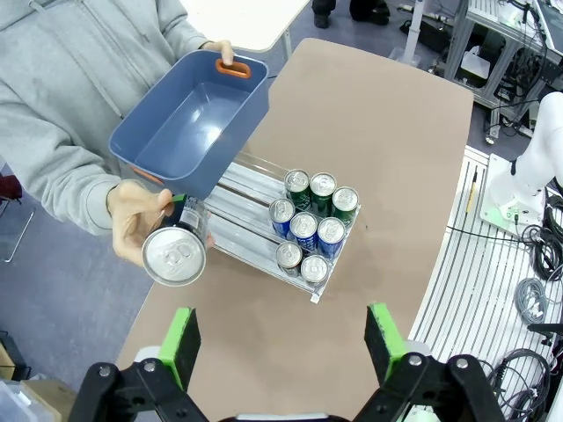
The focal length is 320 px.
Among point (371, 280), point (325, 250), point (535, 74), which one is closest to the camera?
point (325, 250)

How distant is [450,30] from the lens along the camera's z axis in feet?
6.819

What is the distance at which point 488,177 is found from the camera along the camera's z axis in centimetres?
85.8

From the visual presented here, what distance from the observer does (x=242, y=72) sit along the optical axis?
56.3 centimetres

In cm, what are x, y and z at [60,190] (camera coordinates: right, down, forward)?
(-36.6, -3.8, 43.0)

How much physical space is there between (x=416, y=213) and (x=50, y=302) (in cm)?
218.8

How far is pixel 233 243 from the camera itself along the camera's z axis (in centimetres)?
74.2

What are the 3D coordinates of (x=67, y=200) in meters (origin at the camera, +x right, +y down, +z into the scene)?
(-0.344, -0.020, 0.423)

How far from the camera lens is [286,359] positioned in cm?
64.3

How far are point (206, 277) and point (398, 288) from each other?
44.5 cm

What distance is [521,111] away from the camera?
1.589 m

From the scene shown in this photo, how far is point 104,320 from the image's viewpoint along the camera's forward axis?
5.230 ft

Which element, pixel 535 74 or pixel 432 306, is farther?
pixel 535 74

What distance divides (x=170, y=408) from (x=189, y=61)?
63.2 cm

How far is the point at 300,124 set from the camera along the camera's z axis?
844mm

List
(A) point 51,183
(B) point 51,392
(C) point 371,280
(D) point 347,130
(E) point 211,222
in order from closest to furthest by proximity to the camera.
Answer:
1. (A) point 51,183
2. (C) point 371,280
3. (E) point 211,222
4. (D) point 347,130
5. (B) point 51,392

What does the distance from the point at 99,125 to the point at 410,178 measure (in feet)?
2.375

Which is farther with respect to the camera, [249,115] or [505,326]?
[505,326]

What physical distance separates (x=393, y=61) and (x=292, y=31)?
68.45 inches

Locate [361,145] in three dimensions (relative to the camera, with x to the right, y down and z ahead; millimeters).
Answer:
(204, -178, 803)

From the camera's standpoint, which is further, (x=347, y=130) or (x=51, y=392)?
(x=51, y=392)

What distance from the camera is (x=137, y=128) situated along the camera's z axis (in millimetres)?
533

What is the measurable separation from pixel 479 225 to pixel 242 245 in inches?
27.32
